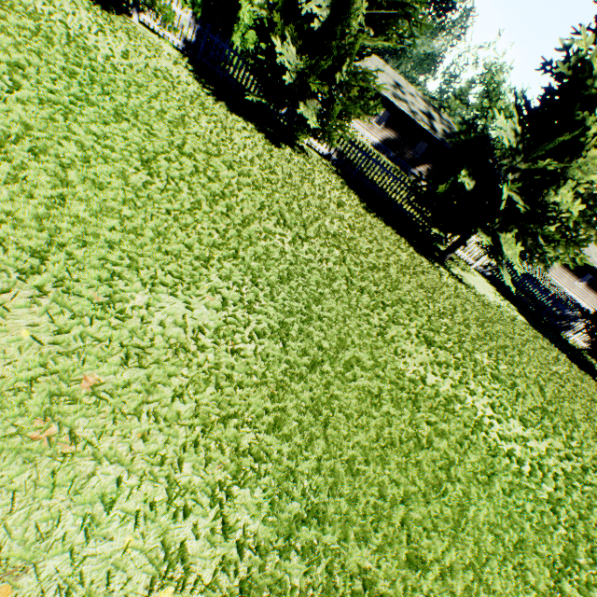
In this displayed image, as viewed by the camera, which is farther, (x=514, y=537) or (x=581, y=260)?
(x=581, y=260)

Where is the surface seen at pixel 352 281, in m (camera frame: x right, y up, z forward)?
(1.02, 0.33, 5.67)

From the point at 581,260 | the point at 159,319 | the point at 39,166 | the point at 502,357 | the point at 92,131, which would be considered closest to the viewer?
the point at 159,319

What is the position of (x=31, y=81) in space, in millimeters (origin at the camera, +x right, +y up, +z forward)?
(-3948, 3204, 4410)

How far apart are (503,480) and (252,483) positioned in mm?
3730

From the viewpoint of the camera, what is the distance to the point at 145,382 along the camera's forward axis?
2.32 m

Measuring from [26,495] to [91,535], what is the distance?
1.36ft

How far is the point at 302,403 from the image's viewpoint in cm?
303

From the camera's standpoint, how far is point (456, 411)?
457 centimetres

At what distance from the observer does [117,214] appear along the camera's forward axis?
3465 mm

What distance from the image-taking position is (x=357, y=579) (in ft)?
7.39

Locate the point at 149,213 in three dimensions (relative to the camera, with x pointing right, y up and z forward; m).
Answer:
(-1.91, 1.10, 3.84)

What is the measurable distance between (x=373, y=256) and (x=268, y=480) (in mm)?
6096

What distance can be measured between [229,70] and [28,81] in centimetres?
888

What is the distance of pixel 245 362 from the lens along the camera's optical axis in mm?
3031

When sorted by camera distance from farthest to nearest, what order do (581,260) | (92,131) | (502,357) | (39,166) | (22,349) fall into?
(581,260), (502,357), (92,131), (39,166), (22,349)

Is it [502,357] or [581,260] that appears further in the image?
[581,260]

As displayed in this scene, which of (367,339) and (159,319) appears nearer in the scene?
(159,319)

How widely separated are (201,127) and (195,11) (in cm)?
743

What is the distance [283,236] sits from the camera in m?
5.50

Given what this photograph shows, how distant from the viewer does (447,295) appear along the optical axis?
28.5 ft

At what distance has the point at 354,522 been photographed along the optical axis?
2.48 m

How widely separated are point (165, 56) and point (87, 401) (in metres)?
11.9
